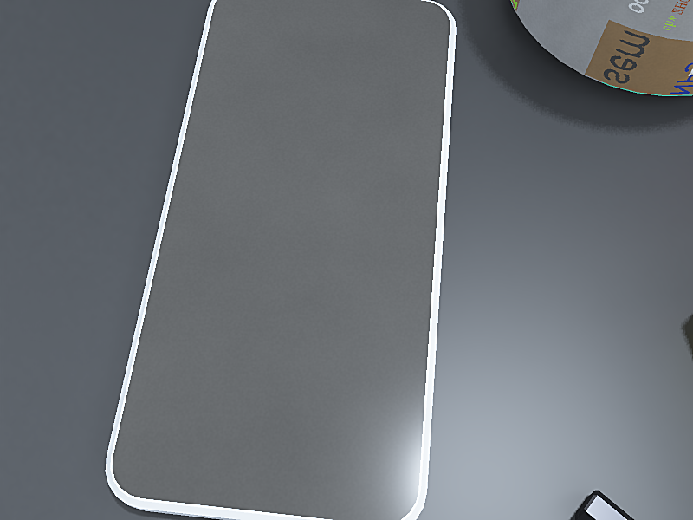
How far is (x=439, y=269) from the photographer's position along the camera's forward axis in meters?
0.197

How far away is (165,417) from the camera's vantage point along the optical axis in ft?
0.594

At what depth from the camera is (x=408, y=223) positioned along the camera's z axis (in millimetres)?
201

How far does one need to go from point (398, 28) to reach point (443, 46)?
0.048 ft

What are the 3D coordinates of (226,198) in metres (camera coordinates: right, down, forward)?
(-0.031, -0.016, 0.204)

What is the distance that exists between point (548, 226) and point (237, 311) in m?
0.086

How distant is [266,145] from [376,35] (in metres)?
0.048

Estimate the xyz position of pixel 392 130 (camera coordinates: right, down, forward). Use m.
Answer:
(0.013, -0.035, 0.213)

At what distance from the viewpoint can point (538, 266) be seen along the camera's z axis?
0.205 meters

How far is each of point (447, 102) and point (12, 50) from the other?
0.130 metres

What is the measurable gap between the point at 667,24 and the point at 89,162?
0.514ft

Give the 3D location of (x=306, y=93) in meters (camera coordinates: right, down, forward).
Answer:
(-0.011, -0.046, 0.218)

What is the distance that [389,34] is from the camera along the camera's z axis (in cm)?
22.6

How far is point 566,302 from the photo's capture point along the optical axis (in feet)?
0.660

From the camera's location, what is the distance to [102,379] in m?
0.193

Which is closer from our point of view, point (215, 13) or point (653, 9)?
point (653, 9)

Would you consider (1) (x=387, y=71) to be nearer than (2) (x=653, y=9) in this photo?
No

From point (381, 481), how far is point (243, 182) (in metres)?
0.084

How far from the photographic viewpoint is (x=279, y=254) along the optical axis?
198 millimetres

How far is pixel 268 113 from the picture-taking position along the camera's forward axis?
215mm
